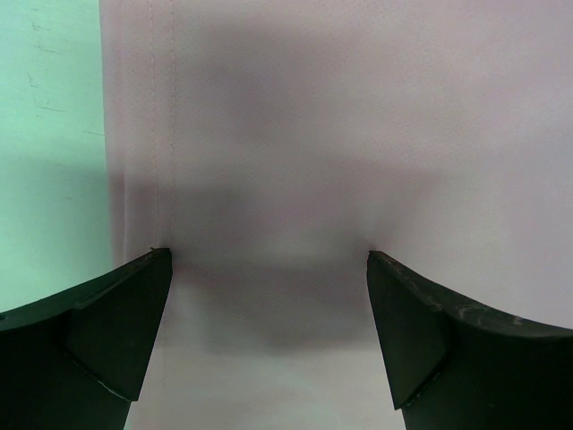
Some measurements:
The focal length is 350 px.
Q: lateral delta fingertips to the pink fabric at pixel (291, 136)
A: Right 0.9 cm
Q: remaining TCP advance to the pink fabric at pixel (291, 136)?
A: 2.4 cm
